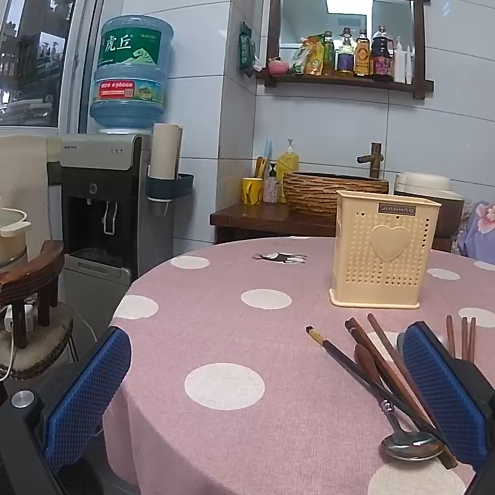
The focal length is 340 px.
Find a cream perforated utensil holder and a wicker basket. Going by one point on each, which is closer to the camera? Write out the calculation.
Cream perforated utensil holder: pixel (383, 234), depth ≈ 43.2 cm
Wicker basket: pixel (307, 192), depth ≈ 108.8 cm
Comparison: 43.2 < 108.8
Closer to the camera: cream perforated utensil holder
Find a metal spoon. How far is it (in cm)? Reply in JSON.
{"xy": [402, 447], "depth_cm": 19.0}
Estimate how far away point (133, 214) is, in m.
0.966
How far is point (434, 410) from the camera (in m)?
0.078
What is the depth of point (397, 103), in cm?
132.7
